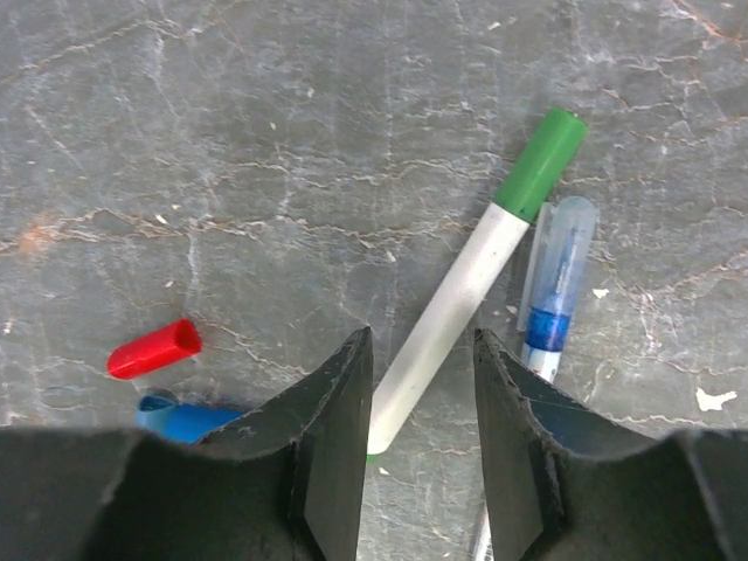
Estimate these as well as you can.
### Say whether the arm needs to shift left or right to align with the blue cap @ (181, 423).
left

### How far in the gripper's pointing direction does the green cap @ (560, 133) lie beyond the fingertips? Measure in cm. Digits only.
3.4

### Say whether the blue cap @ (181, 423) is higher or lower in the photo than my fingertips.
lower

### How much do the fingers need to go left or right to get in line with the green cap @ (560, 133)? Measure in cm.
3.7 right

